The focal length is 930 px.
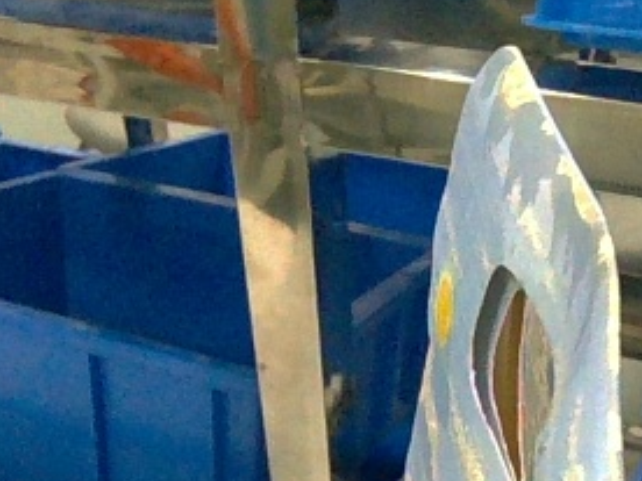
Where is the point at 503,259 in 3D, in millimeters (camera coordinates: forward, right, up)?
(117, 23, -2)

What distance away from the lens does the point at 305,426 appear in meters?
0.473

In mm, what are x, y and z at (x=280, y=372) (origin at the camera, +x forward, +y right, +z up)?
(461, -19, -66)

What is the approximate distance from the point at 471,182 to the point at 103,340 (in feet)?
1.721

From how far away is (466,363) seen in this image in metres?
0.127

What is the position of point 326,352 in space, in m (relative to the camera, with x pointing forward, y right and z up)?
(0.456, 0.003, -0.055)

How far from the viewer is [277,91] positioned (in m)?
0.387

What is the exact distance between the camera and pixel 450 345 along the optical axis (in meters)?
0.143

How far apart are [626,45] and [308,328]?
195 millimetres

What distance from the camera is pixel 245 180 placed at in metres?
0.410

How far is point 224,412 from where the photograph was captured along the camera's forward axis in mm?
611

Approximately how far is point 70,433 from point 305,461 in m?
0.267

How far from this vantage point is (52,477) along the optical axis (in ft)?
2.360

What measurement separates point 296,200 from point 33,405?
377 millimetres

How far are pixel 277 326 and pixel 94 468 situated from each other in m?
0.308

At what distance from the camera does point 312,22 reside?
0.417 m

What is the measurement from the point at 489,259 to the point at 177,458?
557 millimetres

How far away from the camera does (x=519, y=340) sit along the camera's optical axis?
0.379ft
